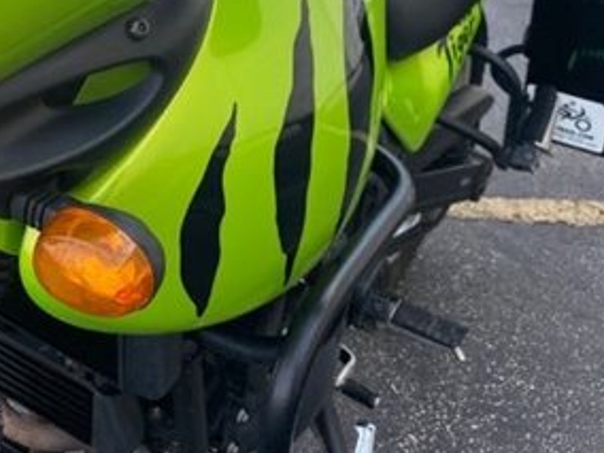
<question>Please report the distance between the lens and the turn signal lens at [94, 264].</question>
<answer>122.6 centimeters</answer>
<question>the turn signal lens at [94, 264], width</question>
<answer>9.0 centimeters</answer>
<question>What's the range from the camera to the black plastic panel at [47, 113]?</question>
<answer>119.6 centimeters</answer>
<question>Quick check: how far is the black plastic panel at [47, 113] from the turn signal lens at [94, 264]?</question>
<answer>11.4 centimeters</answer>
